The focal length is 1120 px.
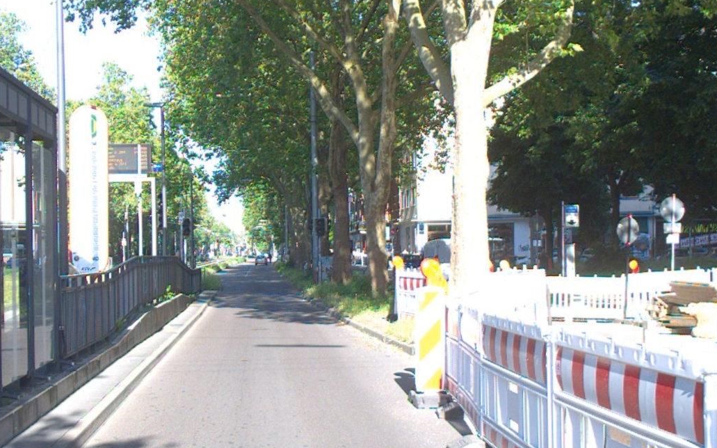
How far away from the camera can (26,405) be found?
9006 mm

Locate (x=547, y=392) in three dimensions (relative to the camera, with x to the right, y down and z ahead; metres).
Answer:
(1.18, 1.00, 7.10)

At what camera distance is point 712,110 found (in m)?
35.2

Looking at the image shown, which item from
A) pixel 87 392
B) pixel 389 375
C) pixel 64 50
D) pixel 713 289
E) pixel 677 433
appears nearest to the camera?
pixel 677 433

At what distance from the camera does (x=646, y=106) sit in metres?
37.0

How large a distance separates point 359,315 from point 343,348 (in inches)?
311

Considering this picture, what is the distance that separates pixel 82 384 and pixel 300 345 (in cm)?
777

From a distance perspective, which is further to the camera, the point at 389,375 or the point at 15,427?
the point at 389,375

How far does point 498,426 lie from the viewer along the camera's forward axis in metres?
8.62

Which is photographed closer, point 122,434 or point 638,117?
point 122,434

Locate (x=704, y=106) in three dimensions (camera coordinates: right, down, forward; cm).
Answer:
(1040, -335, 3489)

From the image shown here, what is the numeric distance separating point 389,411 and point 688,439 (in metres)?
6.41

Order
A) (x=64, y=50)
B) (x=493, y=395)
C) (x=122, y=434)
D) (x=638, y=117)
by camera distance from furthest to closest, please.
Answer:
(x=638, y=117)
(x=64, y=50)
(x=122, y=434)
(x=493, y=395)

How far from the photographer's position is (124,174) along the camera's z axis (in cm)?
2556

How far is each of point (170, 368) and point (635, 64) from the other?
93.3 feet

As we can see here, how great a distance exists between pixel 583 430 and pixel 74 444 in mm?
4007

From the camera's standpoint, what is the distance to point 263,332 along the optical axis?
22918mm

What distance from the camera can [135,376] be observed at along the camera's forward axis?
43.4ft

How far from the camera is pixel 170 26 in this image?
50.5m

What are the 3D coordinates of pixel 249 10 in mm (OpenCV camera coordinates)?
(-3210, -5962, 32927)

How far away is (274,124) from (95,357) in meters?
56.7

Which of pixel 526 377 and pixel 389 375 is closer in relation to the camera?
pixel 526 377

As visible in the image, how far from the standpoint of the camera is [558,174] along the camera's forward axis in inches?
2389
